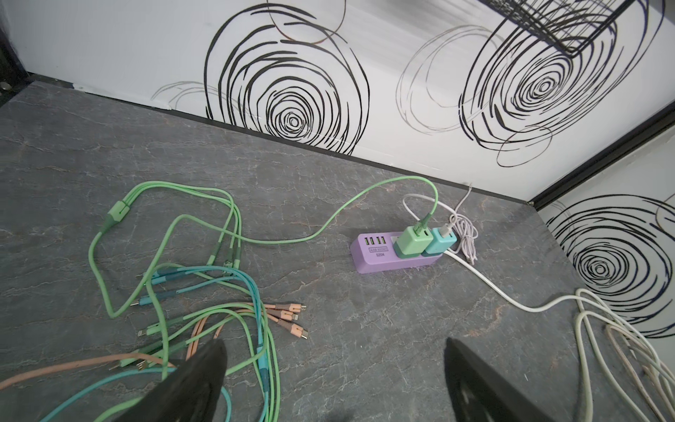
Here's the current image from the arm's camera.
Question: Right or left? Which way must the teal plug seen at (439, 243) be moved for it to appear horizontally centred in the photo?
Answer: left

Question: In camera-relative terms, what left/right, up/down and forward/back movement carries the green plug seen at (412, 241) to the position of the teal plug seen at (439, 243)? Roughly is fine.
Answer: 48mm right, 5mm down, 19mm forward

